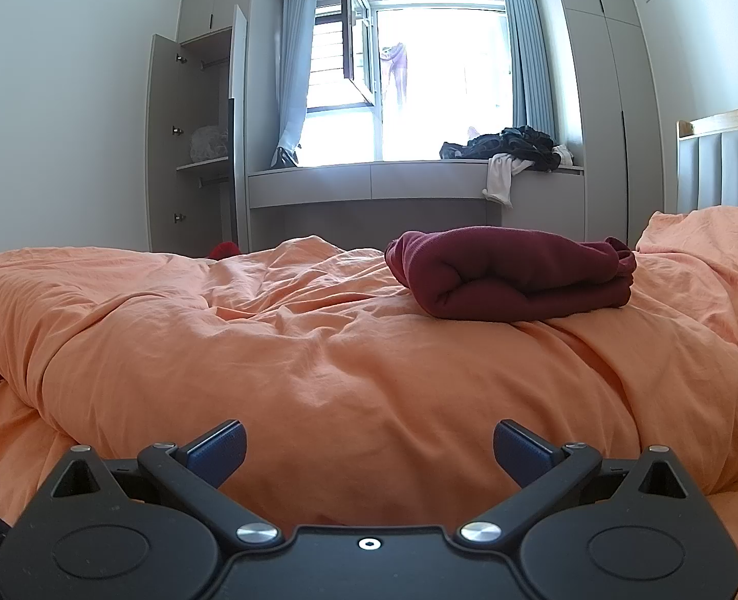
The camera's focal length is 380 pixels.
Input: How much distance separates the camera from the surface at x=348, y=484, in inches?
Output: around 7.2 inches
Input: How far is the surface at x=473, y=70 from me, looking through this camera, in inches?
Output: around 91.5 inches
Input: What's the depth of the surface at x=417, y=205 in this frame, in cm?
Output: around 240.5 centimeters
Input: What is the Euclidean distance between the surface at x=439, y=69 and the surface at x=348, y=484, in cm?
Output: around 287.2 centimeters
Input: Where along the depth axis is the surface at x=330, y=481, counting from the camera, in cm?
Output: around 18.5 centimeters
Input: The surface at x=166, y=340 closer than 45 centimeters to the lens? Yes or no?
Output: yes
